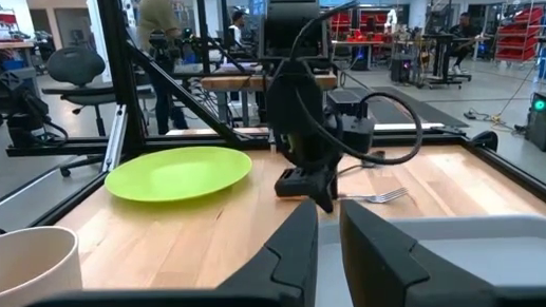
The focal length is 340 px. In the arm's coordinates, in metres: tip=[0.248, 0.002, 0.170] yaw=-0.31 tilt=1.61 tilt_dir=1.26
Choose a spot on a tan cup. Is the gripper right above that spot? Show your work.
Tan cup: at (22, 265)
Going straight down, the gripper lands: below the image
Error right in the image ≈ -0.221 m
Error up in the image ≈ 0.116 m
Image right, in the arm's axes = (cos(yaw), sin(yaw)) = (cos(-0.31), sin(-0.31)) = (0.952, -0.305)
Image up, in the arm's axes = (-sin(yaw), cos(yaw)) = (0.305, 0.952)
Move = error right · image right + error up · image up = -0.221 · (0.952, -0.305) + 0.116 · (0.305, 0.952) = (-0.175, 0.178) m
New position = tip + move = (0.248, 0.002) + (-0.175, 0.178) = (0.073, 0.180) m
Length of the move = √((-0.175)² + 0.178²) = 0.250 m
Lined up (within 0.02 m)? 0.250 ≥ 0.02, so no
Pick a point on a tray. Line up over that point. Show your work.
Tray: at (520, 251)
Going straight down, the gripper lands: below the image
Error right in the image ≈ 0.239 m
Error up in the image ≈ 0.243 m
Image right, in the arm's axes = (cos(yaw), sin(yaw)) = (cos(-0.31), sin(-0.31)) = (0.952, -0.305)
Image up, in the arm's axes = (-sin(yaw), cos(yaw)) = (0.305, 0.952)
Move = error right · image right + error up · image up = 0.239 · (0.952, -0.305) + 0.243 · (0.305, 0.952) = (0.302, 0.158) m
New position = tip + move = (0.248, 0.002) + (0.302, 0.158) = (0.550, 0.160) m
Length of the move = √(0.302² + 0.158²) = 0.341 m
Lined up before moving (within 0.02 m)? 0.341 ≥ 0.02, so no
